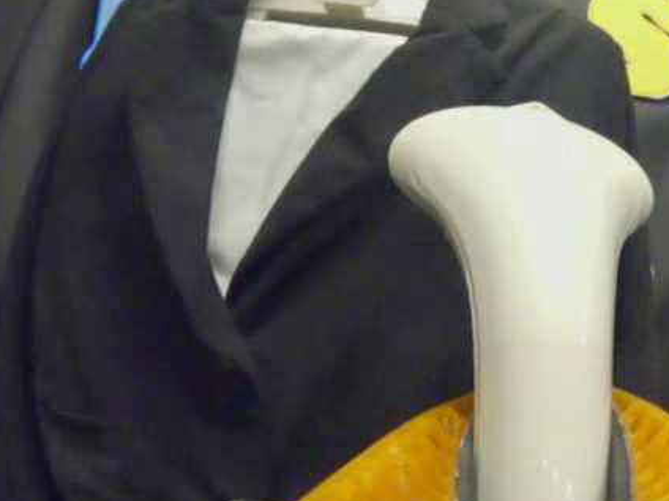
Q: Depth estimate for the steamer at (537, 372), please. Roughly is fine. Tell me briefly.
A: Measured from the camera, the steamer at (537, 372) is 107mm away.
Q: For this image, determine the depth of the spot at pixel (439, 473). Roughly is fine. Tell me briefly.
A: The spot at pixel (439, 473) sits 104mm from the camera.
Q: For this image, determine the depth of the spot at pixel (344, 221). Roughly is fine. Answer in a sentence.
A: The camera's distance to the spot at pixel (344, 221) comes out to 268mm.
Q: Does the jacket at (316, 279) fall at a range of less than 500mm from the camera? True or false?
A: True
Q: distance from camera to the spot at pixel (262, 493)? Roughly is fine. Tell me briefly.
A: The spot at pixel (262, 493) is at a depth of 256mm.
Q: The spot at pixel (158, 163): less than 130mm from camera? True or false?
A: False
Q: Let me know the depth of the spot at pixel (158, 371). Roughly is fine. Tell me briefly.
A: The depth at the spot at pixel (158, 371) is 279mm.
